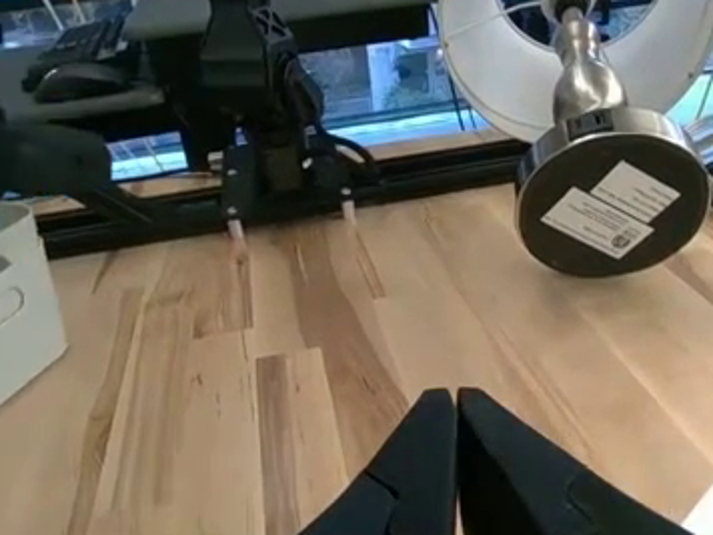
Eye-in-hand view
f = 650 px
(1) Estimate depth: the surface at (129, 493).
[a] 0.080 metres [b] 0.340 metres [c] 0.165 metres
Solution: b
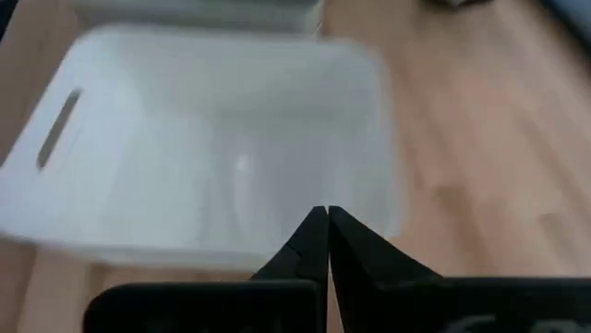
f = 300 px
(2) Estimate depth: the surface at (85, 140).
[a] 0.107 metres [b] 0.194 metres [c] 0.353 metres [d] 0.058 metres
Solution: b
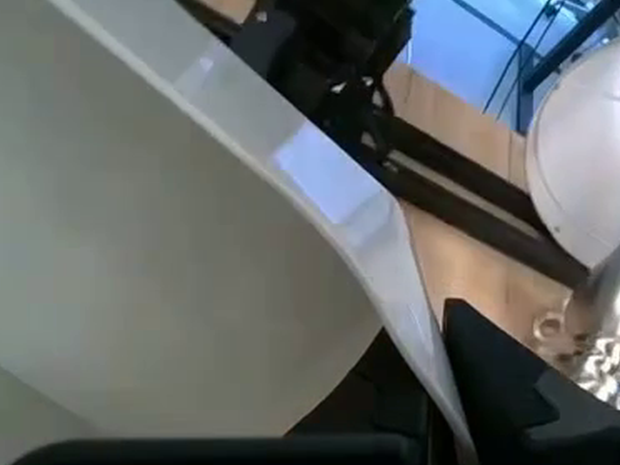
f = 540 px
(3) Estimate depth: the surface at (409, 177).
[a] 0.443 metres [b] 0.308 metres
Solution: a
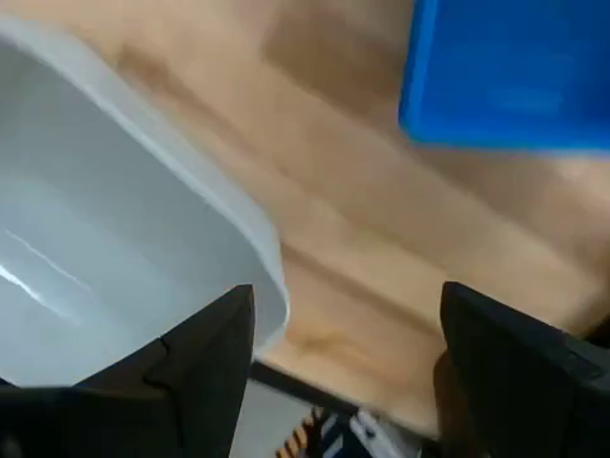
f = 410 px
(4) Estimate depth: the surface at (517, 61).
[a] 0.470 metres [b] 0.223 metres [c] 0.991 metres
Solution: b
